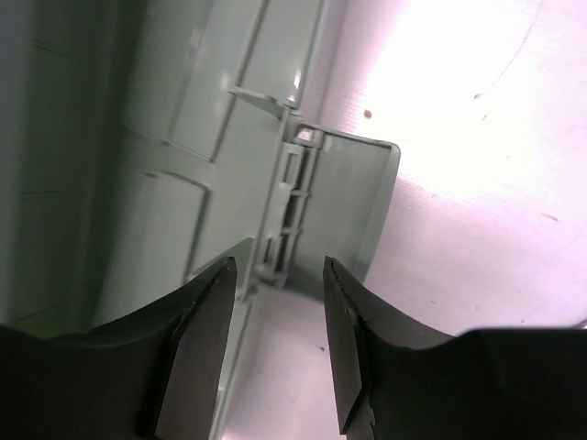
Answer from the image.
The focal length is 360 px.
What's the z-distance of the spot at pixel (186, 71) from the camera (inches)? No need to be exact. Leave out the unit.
11
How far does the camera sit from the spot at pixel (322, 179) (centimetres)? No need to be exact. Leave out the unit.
19
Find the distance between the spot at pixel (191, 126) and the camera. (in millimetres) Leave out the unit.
286
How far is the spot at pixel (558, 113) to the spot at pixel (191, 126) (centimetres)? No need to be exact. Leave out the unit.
26
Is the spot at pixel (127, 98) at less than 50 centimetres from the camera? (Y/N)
Y
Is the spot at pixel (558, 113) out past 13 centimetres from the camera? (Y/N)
Y
